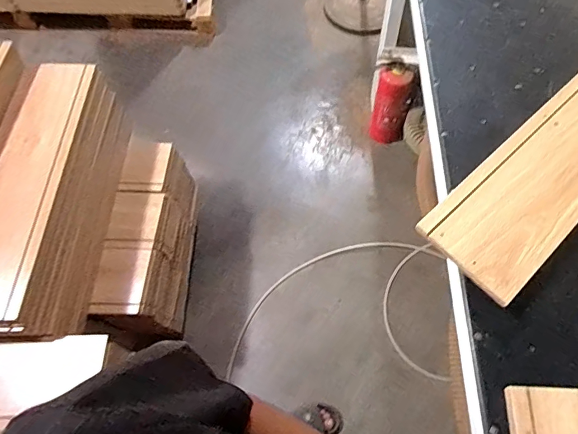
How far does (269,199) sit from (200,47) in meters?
0.888

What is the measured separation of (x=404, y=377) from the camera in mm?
1424

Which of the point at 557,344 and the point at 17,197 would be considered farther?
the point at 17,197

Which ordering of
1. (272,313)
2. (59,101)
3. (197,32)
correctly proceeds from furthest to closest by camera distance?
(197,32)
(272,313)
(59,101)

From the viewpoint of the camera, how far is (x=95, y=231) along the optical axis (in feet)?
3.772

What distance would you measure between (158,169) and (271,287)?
57.7 centimetres

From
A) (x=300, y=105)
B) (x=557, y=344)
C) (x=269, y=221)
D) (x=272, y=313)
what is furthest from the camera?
(x=300, y=105)

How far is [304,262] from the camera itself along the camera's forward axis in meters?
1.634

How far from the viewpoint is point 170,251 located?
4.268 ft

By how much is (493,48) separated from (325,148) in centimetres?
99.1

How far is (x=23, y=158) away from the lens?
3.434 ft

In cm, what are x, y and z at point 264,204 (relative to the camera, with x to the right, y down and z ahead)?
(-9.3, -5.0, 174.4)

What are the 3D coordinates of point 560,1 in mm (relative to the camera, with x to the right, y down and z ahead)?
(617, -490, 912)

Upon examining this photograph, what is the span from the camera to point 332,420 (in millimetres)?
1341

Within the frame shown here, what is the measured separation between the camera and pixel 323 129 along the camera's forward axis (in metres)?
1.852

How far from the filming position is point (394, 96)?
158.8 centimetres

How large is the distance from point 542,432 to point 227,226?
4.300ft

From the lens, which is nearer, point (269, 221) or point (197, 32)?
point (269, 221)

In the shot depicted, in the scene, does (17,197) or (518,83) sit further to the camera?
(17,197)

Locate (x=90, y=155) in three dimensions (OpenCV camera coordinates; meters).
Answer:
(-0.486, -0.153, 1.135)

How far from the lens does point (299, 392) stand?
1.453 meters

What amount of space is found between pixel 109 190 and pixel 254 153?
0.741m

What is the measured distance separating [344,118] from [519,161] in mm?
1224
